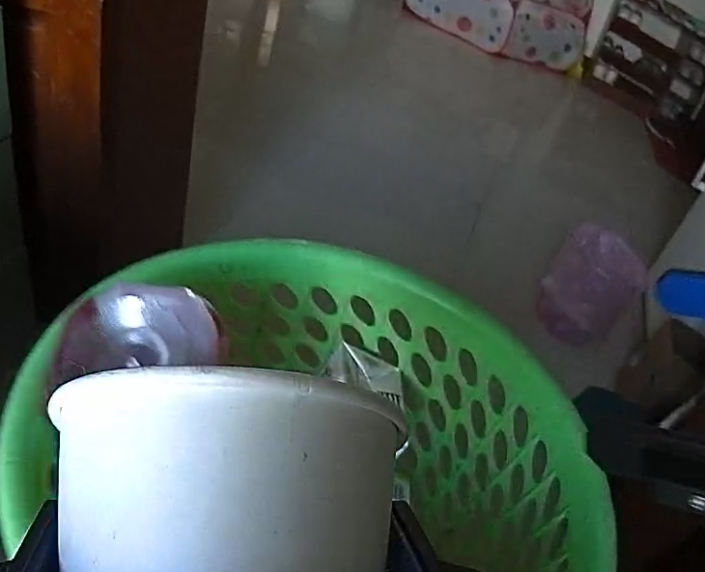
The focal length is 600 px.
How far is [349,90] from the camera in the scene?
2326 mm

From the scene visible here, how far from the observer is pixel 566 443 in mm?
286

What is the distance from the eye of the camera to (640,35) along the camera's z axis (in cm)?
322.8

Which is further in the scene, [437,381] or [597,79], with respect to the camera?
[597,79]

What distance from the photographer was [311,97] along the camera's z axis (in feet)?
7.172

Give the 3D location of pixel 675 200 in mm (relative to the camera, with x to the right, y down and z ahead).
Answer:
(1609, -457, 2616)

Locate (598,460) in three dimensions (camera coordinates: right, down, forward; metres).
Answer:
(0.073, 0.047, 0.156)

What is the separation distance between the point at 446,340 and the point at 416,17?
351.8cm

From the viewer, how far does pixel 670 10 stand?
10.040ft

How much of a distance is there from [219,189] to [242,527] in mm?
1617

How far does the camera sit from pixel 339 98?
7.335 feet

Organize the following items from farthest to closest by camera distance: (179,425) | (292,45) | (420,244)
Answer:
1. (292,45)
2. (420,244)
3. (179,425)

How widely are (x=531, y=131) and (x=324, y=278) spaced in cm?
247.4

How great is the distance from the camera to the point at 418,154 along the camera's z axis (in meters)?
2.067

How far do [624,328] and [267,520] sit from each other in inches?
72.58

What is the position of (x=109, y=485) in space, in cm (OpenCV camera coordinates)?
(-3.6, 3.0, 8.0)

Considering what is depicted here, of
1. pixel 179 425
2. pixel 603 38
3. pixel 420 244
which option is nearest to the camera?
pixel 179 425

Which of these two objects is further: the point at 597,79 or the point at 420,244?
the point at 597,79

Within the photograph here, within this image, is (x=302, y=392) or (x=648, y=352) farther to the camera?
(x=648, y=352)

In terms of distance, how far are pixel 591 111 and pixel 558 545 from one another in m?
3.320

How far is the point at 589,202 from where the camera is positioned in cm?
223.8

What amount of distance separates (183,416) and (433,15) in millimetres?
3674

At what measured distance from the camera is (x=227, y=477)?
0.262 feet
